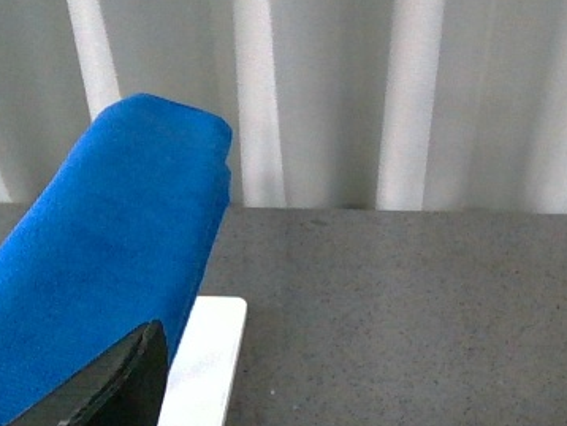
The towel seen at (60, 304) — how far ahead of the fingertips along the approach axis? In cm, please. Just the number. 13.1
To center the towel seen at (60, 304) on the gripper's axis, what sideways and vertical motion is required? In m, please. left by 0.132 and down by 0.092
